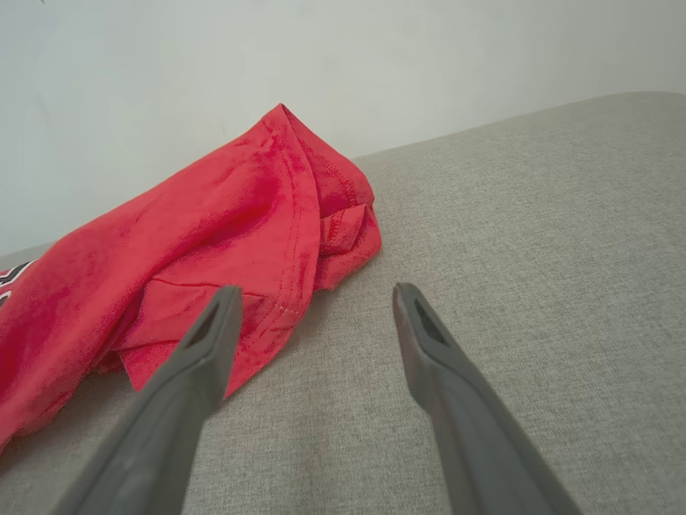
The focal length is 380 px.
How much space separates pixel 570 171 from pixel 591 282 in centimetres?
11.8

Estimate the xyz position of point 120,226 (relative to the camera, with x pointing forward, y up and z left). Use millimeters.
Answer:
(191, 16, 114)

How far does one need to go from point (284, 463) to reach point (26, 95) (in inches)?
25.23

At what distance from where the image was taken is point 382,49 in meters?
0.50

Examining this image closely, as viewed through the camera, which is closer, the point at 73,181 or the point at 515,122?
the point at 515,122

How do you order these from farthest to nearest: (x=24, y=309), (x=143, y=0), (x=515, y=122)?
(x=143, y=0) → (x=515, y=122) → (x=24, y=309)

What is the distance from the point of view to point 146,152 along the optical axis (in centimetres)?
56.5

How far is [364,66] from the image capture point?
513 millimetres

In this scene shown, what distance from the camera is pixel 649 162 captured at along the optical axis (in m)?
0.26

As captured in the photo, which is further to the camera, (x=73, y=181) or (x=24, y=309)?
(x=73, y=181)

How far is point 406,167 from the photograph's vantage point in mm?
345

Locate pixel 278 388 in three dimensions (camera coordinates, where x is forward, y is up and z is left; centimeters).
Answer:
(17.4, -6.2, 3.0)

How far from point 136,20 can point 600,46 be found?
0.59m

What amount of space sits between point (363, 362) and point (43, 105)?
0.62m

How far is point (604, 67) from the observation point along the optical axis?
1.691 feet

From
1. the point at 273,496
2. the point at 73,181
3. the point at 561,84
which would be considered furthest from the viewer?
the point at 73,181

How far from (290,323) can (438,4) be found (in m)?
0.47

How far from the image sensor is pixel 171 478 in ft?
0.20

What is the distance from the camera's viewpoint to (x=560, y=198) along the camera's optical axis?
24.3cm

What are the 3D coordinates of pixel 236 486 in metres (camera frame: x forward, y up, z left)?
(0.145, -0.093, 0.043)

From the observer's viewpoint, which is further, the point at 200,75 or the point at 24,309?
the point at 200,75

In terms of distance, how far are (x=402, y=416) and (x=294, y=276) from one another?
7.8cm

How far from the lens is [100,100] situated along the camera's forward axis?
20.70 inches
